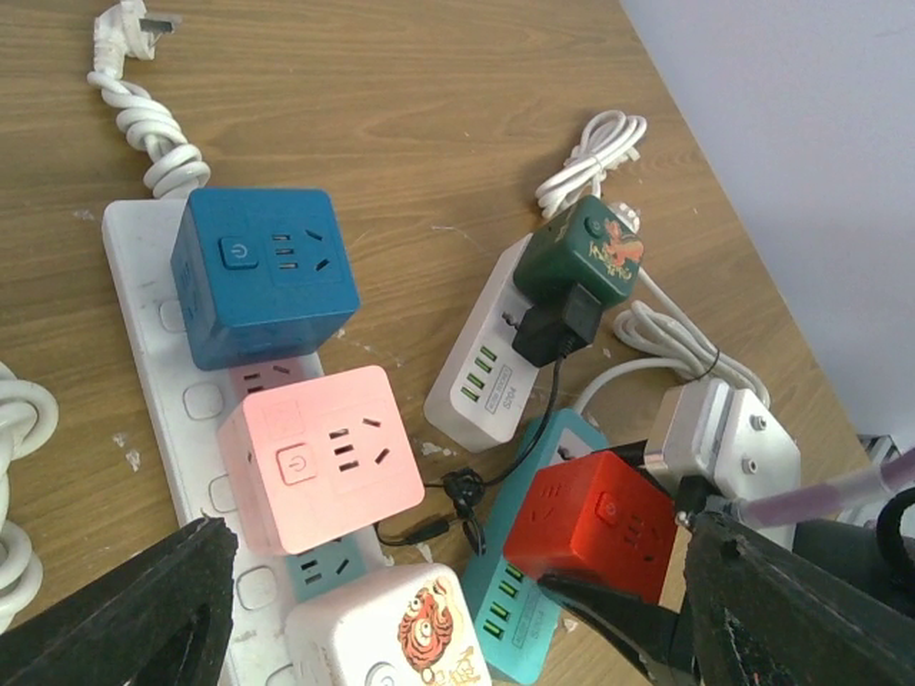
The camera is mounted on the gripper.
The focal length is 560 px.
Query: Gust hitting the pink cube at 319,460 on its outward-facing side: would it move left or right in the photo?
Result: right
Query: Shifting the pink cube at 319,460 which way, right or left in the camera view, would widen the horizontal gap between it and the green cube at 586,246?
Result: left
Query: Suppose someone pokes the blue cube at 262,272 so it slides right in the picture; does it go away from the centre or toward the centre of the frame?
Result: toward the centre
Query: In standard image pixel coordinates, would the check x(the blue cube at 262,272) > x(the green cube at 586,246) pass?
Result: no
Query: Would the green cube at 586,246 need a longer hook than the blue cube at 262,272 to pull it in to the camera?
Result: yes
